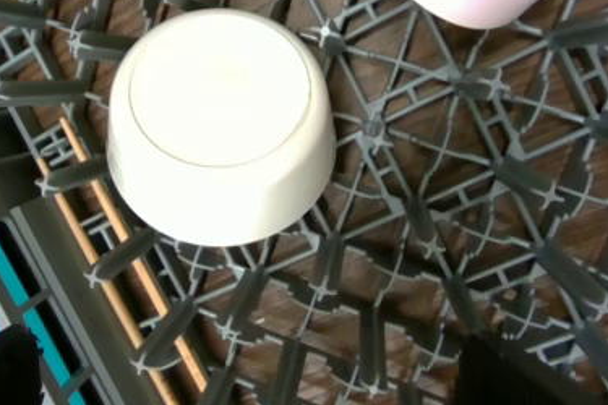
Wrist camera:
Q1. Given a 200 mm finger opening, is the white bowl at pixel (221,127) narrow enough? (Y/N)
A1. Y

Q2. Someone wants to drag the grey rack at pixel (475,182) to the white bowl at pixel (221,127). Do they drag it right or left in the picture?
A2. left

